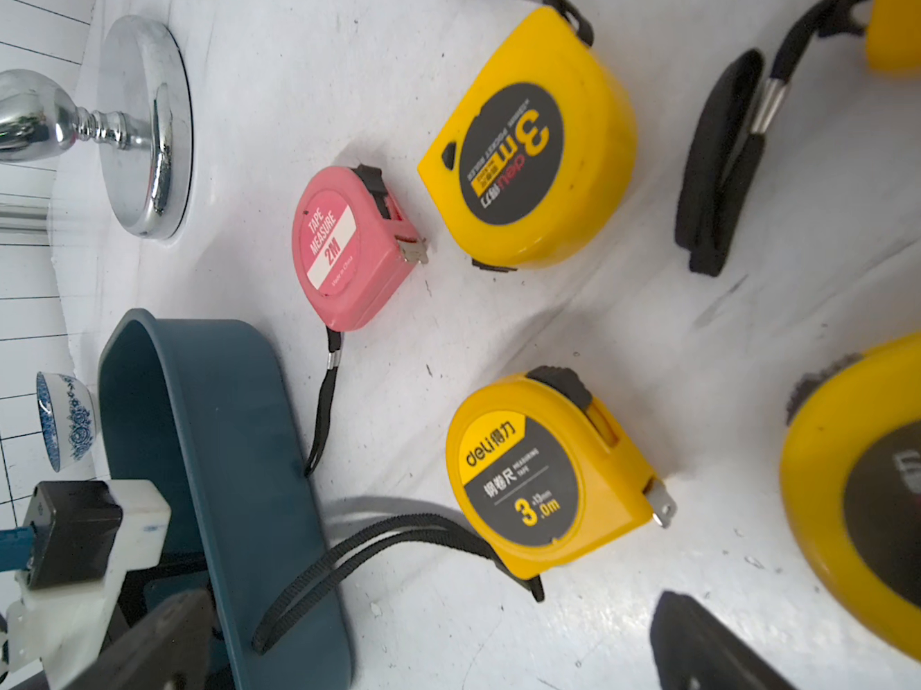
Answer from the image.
(1) Determine which is closer to the fingertips between the yellow tape measure seen at [557, 485] and the pink tape measure seen at [359, 248].
Solution: I'd say the yellow tape measure.
